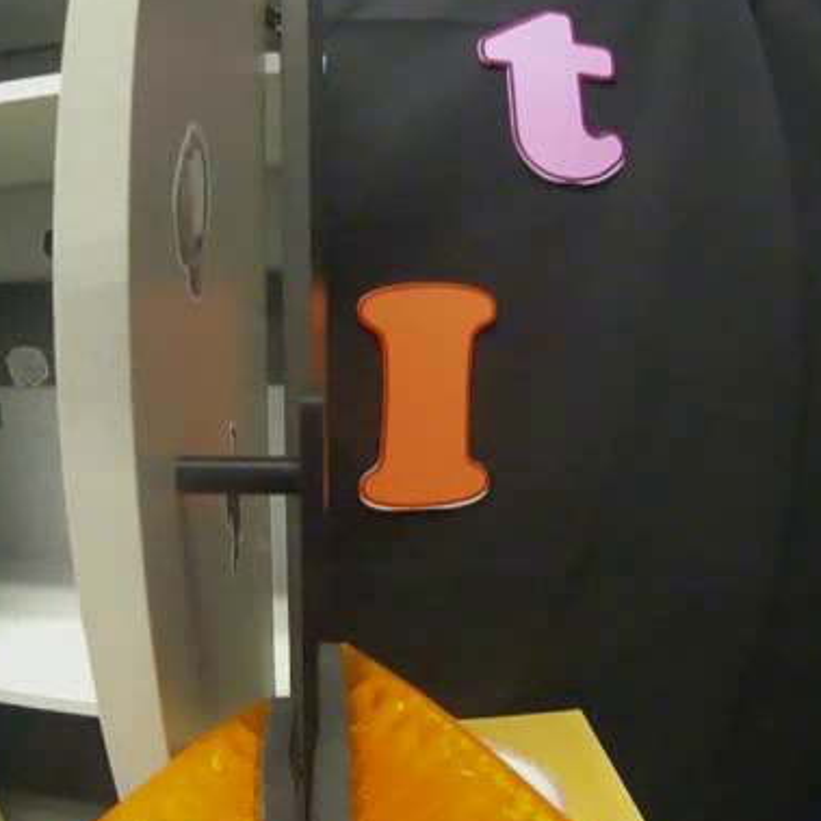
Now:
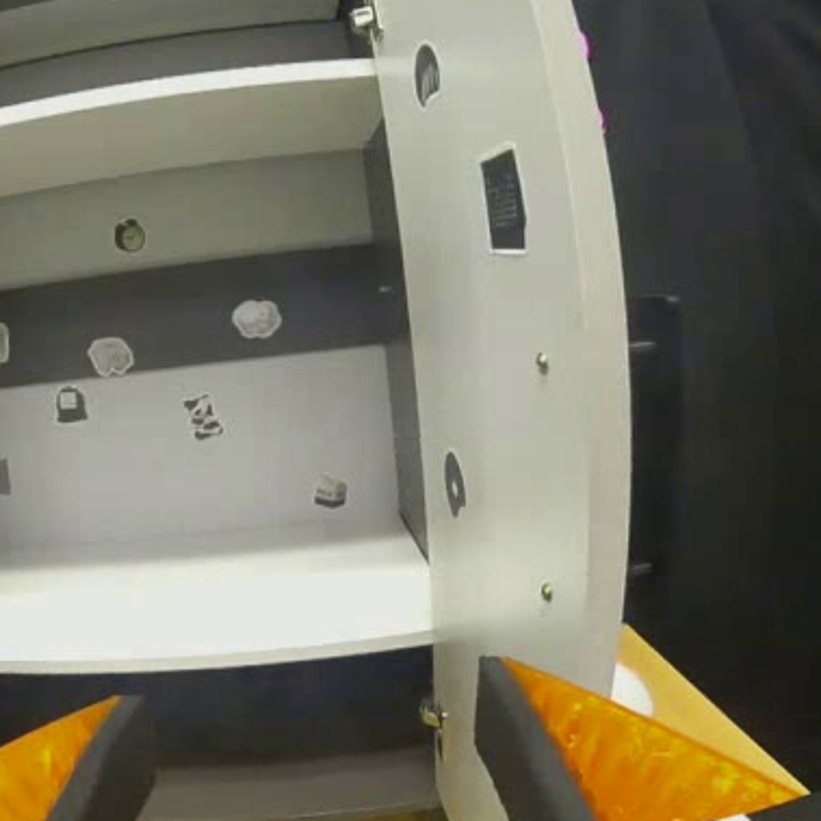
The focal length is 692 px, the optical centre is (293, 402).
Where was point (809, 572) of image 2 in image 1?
[791, 679]
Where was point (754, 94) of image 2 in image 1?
[806, 136]
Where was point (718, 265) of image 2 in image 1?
[739, 326]
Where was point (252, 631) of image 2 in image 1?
[74, 678]
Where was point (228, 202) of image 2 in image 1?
hidden
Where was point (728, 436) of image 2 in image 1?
[724, 520]
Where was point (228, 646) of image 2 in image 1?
[41, 689]
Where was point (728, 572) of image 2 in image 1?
[702, 668]
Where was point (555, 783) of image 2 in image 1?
on the gripper
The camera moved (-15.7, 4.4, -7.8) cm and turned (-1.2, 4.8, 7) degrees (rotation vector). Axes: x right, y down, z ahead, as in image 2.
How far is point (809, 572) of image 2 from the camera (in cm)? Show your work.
Match in image 1: (791, 679)
Lens distortion: too large to triangulate
Depth by eye ≈ 100.6 cm
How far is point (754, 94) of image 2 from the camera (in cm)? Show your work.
Match in image 1: (806, 136)
Lens distortion: too large to triangulate
Depth by eye ≈ 97.3 cm
